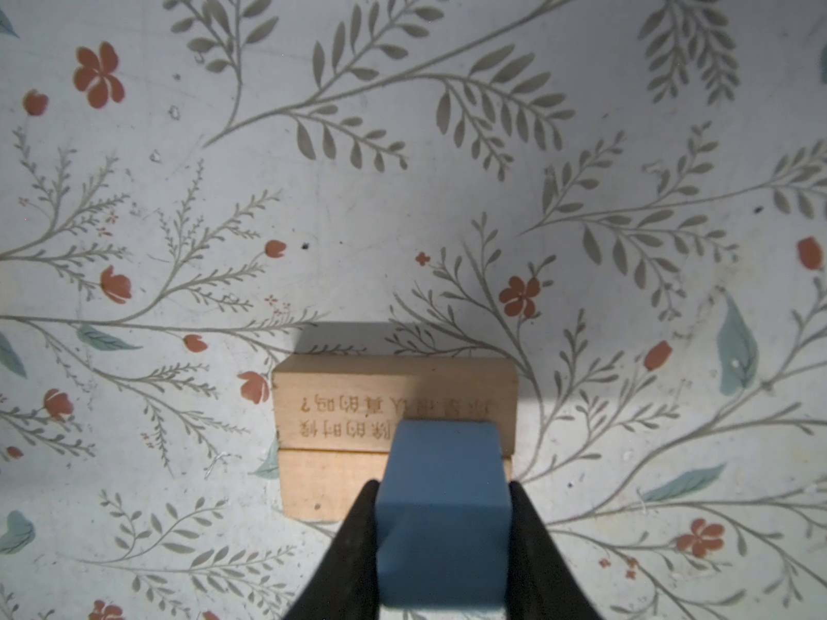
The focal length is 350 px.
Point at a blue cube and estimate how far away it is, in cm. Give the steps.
Pixel: (443, 500)
Edges: (375, 513), (510, 515)
Span in the image = √((510 − 375)² + (515 − 513)²) = 135 px
Actual span ≈ 3.0 cm
Depth = focal length × actual span / span in the image = 350 × 3.0 / 135 = 7.8 cm
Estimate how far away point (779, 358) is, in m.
0.11
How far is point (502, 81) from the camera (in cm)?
9.8
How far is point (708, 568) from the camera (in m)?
0.13
